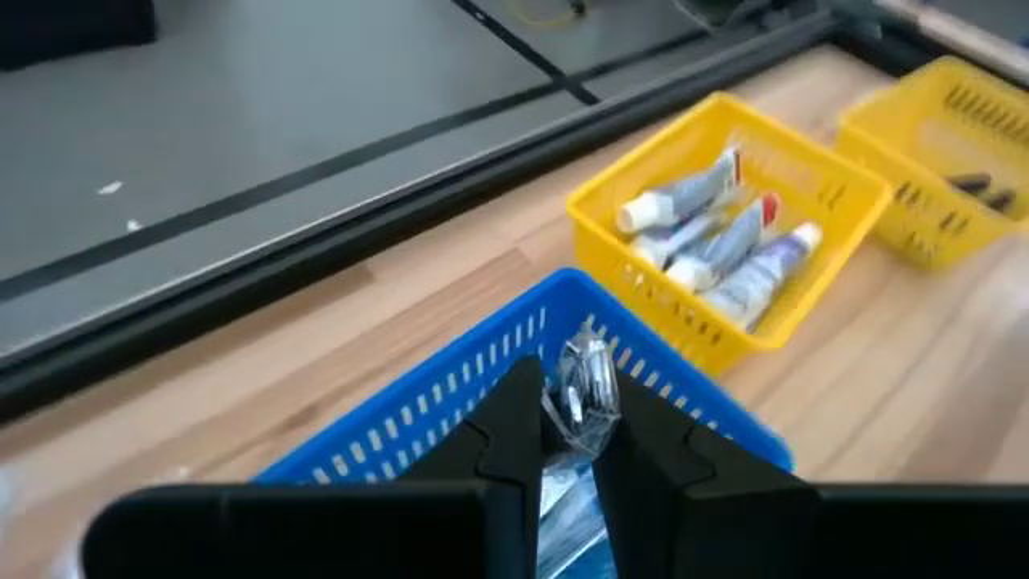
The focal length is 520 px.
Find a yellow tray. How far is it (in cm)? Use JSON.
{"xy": [833, 193], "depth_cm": 29.3}
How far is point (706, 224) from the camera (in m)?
0.299
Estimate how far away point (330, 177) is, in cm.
154.6
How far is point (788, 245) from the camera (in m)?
0.286
